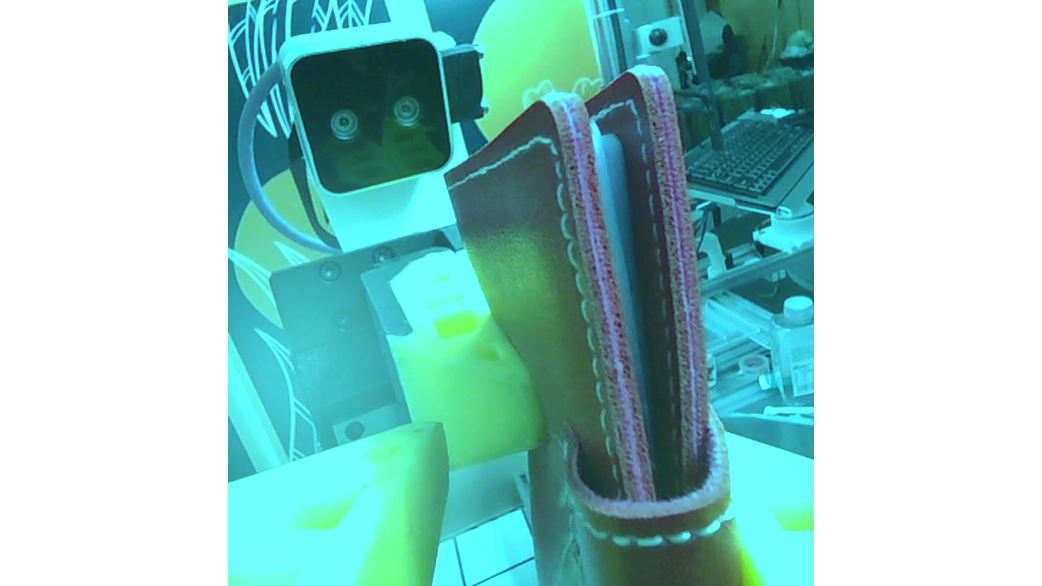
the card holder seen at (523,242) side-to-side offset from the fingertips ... 0.5 centimeters to the left
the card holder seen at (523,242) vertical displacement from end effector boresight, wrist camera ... 3.7 centimeters up
